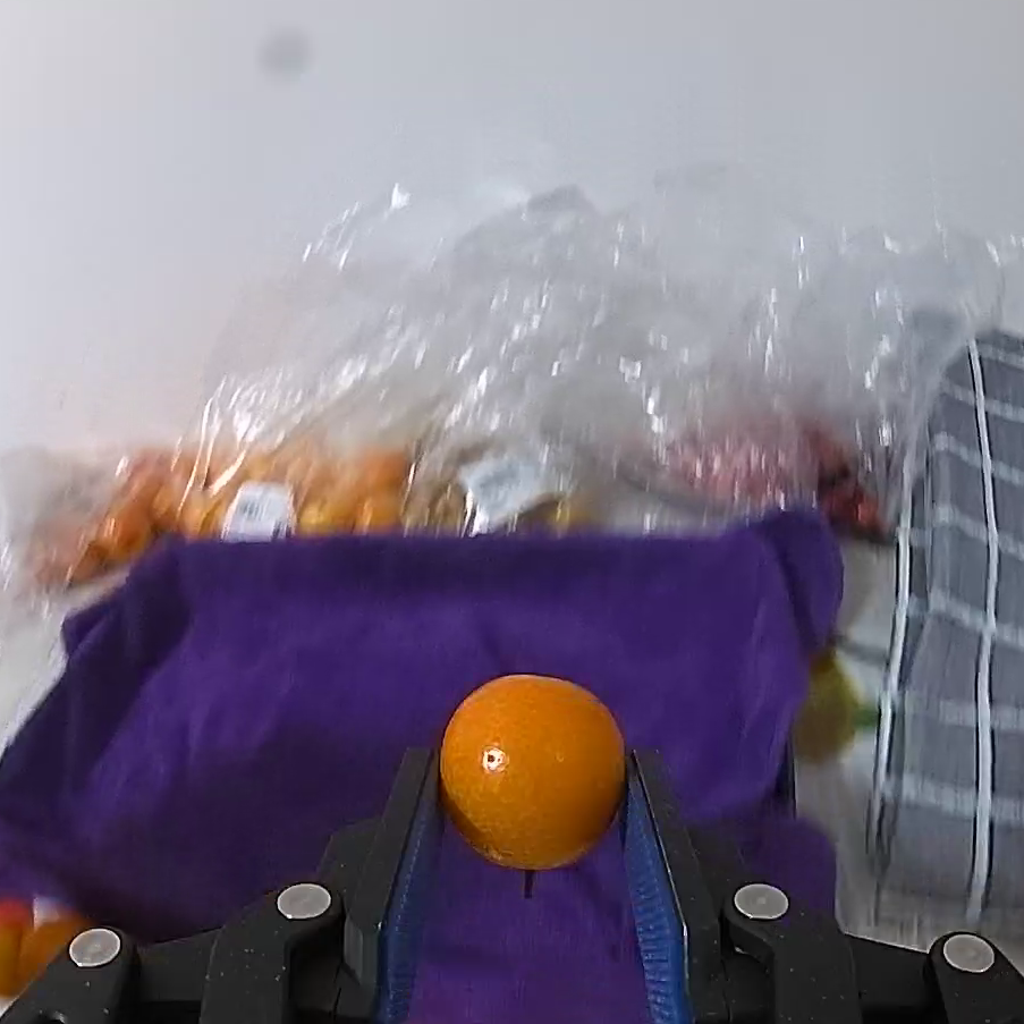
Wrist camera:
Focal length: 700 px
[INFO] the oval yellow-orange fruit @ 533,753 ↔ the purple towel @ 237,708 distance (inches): 9.7
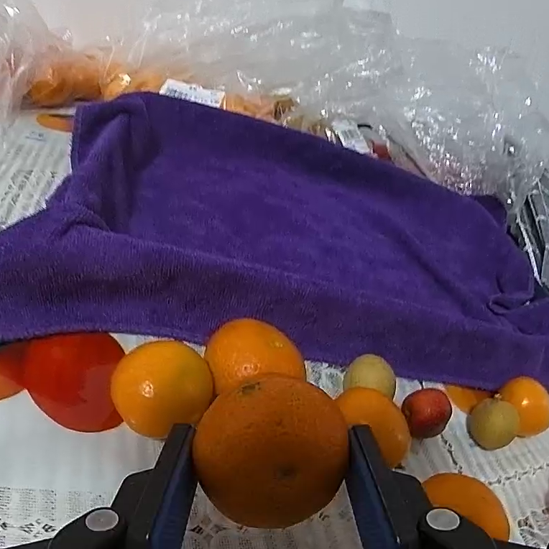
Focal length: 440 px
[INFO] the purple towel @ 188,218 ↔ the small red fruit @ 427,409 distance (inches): 6.5
